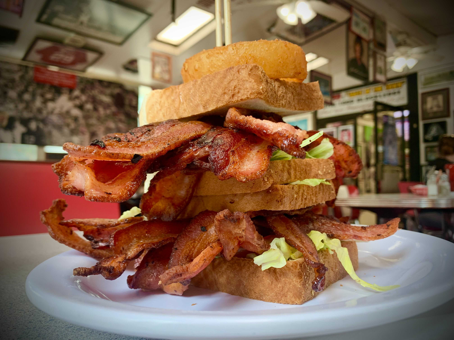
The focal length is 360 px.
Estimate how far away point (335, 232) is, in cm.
23.9
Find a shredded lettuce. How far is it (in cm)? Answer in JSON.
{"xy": [343, 258], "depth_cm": 23.0}
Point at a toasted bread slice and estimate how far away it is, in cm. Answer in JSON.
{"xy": [230, 95], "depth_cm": 22.7}
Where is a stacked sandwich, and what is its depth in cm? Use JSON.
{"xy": [221, 184], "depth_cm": 23.4}
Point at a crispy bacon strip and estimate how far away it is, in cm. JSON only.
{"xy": [140, 142], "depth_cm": 20.9}
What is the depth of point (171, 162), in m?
0.214
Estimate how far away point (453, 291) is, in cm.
16.0
